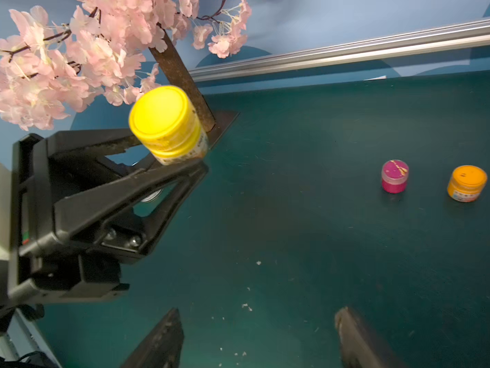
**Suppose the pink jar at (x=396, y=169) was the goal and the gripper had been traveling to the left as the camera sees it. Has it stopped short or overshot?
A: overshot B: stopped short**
A: overshot

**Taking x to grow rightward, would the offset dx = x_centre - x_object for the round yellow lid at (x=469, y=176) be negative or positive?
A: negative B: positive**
A: negative

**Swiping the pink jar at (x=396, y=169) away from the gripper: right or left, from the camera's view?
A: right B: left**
A: right

